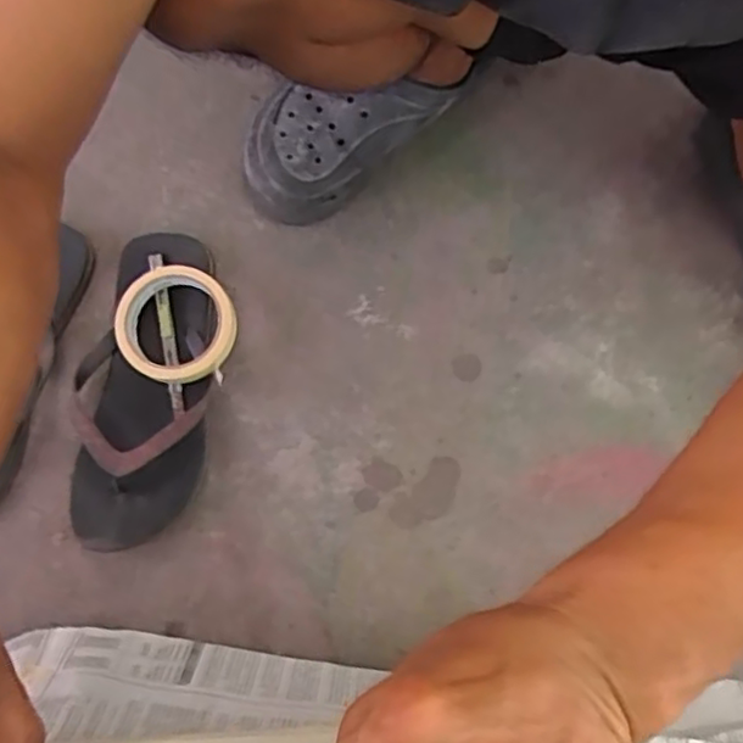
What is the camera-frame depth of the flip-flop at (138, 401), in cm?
64.4
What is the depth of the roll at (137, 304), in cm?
64.7
